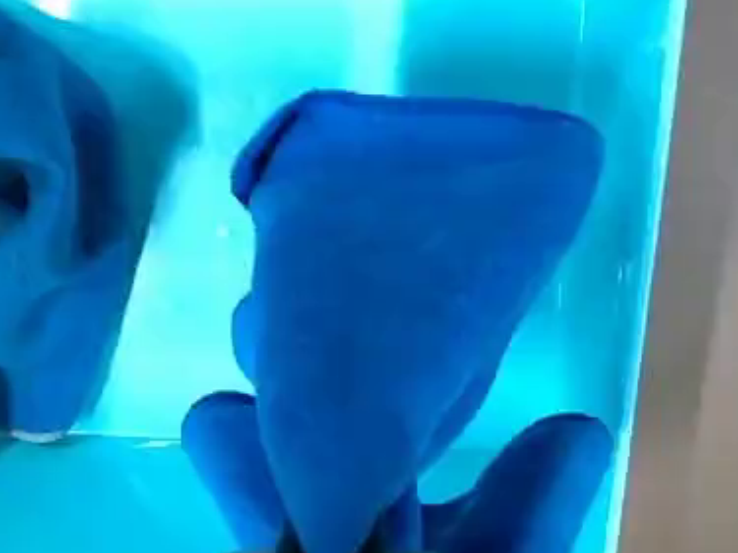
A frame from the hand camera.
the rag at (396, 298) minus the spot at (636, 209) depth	-87 mm.
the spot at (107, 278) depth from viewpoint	344 mm.
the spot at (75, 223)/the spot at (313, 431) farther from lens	The spot at (75, 223).
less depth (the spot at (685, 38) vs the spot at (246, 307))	The spot at (246, 307).
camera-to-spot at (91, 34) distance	320 mm.
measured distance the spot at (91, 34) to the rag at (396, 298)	234 mm.
